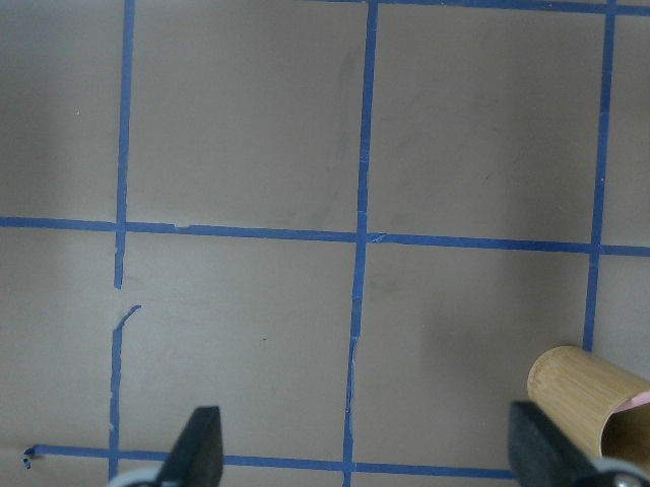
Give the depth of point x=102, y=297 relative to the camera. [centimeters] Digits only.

48

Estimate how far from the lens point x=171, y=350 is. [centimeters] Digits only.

49

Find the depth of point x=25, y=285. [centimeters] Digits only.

49

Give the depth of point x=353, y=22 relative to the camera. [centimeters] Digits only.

47

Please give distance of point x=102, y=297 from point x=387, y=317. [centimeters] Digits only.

29

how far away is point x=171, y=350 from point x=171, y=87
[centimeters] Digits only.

27

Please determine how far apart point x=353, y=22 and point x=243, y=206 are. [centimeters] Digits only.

21

